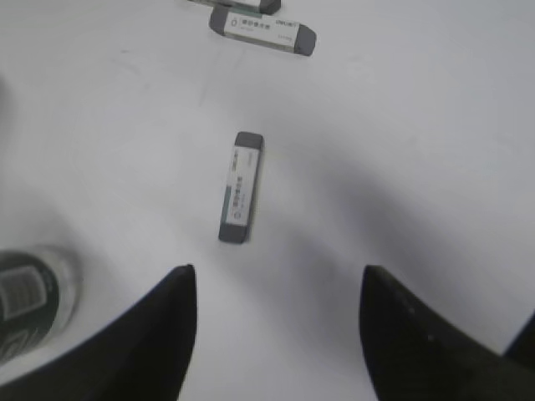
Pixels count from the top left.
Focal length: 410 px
How far past the fingertips, in the pointing direction, is the bottle at (39, 283)?
A: 19.2 cm
B: 11.9 cm
C: 31.0 cm
D: 7.3 cm
D
Forward distance along the gripper's axis, fingertips to the eraser at (255, 28)?
A: 32.6 cm
B: 7.5 cm
C: 15.6 cm
C
how much do i slide the jaws over and up or down so they're lined up on the eraser at (255, 28)
A: left by 1.1 cm, down by 7.5 cm
B: left by 1.1 cm, up by 7.5 cm
B
Tell me the sideways offset of the bottle at (39, 283) relative to the end effector.
A: right by 11.5 cm
B: left by 11.5 cm
B
